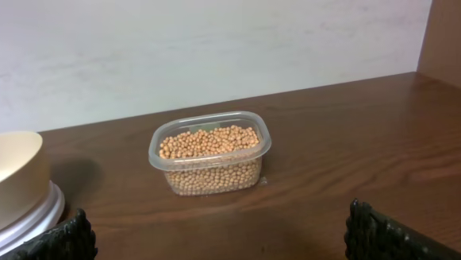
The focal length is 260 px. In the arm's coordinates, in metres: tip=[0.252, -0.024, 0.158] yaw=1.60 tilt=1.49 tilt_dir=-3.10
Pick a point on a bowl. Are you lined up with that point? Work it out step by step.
Bowl: at (5, 164)
Where the gripper would land if lowered straight down: below the picture
Offset right in the picture ~ -0.320 m
Offset up in the picture ~ 0.241 m
Picture right, in the arm's axes = (cos(yaw), sin(yaw)) = (cos(1.60), sin(1.60)) = (-0.029, 1.000)
Picture up, in the arm's axes = (-sin(yaw), cos(yaw)) = (-1.000, -0.029)
Move = offset right * picture right + offset up * picture up = -0.320 * (-0.029, 1.000) + 0.241 * (-1.000, -0.029) = (-0.232, -0.327) m
New position = tip + move = (0.252, -0.024) + (-0.232, -0.327) = (0.020, -0.351) m
Length of the move = sqrt((-0.232)**2 + (-0.327)**2) = 0.401 m
Lined up (within 0.02 m)? 0.401 >= 0.02, so no
